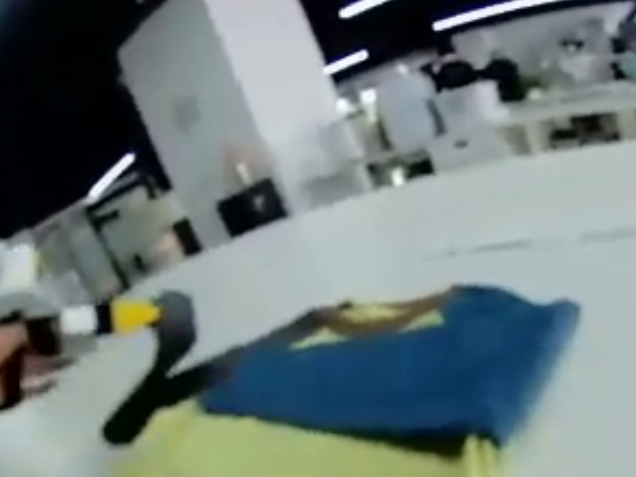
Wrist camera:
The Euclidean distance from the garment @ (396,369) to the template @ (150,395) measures 1.1 ft.
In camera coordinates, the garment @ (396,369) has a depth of 1.0 ft.
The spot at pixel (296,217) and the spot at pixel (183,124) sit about 7.1 ft from each other.
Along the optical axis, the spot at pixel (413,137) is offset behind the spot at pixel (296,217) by 3.7 ft.
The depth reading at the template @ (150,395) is 1.6 ft.
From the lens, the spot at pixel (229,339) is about 1.8 ft away.
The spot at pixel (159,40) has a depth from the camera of 9.9 ft.
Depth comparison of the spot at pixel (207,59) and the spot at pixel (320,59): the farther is the spot at pixel (320,59).
